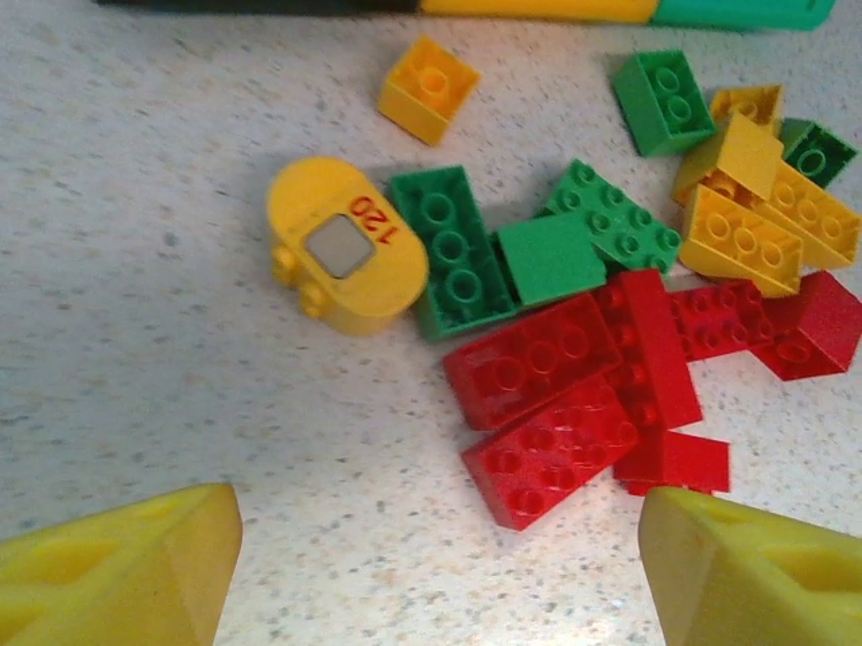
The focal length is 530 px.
Query: Before approaching the green lego at <660, 97>, how far must I move horizontally and vertically to be lined up?
Result: 10.9 cm right and 5.5 cm up
Query: How far must the fingertips go to be at the yellow lego at <426, 88>?
Result: 18.6 cm
Query: how far ahead along the gripper direction is the green lego at <660, 97>
Result: 21.6 cm
